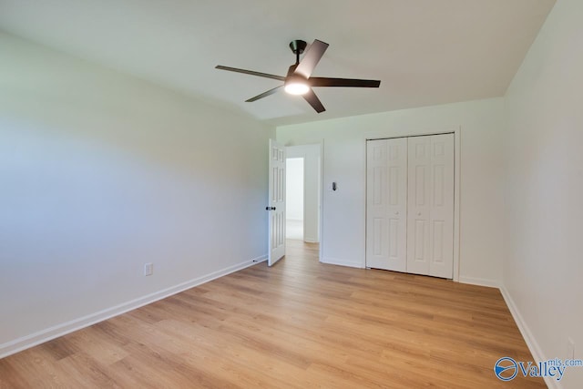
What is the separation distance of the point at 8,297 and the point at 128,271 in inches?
34.1

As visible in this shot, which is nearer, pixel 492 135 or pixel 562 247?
pixel 562 247

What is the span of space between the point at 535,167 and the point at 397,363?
1.80 m

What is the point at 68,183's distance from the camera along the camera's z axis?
7.54ft

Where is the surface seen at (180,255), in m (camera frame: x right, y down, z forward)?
(-1.35, 0.74, 3.27)

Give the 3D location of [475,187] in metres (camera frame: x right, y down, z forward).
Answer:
(2.35, -0.09, 3.44)

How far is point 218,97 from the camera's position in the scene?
334 cm

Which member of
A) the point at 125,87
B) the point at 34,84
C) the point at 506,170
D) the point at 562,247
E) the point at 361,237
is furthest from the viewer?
the point at 361,237

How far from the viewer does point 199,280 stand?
3479 millimetres

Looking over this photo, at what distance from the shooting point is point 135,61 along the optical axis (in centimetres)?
243

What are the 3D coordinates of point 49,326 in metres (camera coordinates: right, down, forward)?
(-1.98, 1.08, 2.20)

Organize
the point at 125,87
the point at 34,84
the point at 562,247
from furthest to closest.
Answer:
the point at 125,87, the point at 34,84, the point at 562,247

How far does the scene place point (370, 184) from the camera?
163 inches

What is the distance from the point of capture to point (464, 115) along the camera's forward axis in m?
3.50

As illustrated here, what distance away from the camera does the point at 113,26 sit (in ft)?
6.27

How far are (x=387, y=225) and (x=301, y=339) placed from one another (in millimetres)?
2385

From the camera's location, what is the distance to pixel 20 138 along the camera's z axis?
204 cm

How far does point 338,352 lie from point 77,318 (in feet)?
7.41

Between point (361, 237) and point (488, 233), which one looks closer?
point (488, 233)

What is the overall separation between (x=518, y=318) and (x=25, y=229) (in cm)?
420

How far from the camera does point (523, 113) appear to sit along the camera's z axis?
241 cm

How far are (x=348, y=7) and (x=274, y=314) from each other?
2.59 metres

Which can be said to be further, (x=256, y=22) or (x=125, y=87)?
(x=125, y=87)
